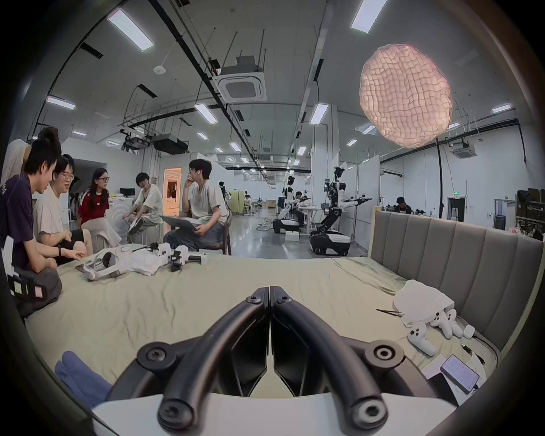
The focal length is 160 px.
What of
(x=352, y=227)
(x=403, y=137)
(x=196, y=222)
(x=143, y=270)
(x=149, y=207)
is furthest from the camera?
(x=352, y=227)

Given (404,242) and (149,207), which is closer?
(404,242)

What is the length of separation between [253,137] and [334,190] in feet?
20.96

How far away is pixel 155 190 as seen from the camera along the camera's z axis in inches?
76.89

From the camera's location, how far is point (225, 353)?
4.8 cm

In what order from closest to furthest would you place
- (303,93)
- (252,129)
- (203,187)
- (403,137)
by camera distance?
(403,137) < (203,187) < (303,93) < (252,129)

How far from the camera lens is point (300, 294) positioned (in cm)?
61.9

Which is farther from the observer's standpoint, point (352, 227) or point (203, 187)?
point (352, 227)

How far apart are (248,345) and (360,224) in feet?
11.50

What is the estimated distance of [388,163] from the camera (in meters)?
6.84

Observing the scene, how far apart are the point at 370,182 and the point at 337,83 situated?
380.3cm

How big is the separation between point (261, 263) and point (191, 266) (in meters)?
0.41

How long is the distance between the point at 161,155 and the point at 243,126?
4.28m

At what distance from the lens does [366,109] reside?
1044mm

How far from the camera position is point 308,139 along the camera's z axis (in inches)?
252.44

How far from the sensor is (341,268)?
887 mm

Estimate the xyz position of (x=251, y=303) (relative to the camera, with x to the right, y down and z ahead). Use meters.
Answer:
(-0.012, 0.047, 0.080)

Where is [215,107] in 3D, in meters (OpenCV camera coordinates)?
(-1.692, -3.282, 3.830)

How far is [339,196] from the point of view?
8.085 ft

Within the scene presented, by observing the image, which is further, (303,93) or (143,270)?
(303,93)

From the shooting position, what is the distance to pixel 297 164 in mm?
7277

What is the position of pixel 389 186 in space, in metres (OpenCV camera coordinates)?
(6.046, -1.656, 6.866)

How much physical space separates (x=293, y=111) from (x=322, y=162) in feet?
8.05
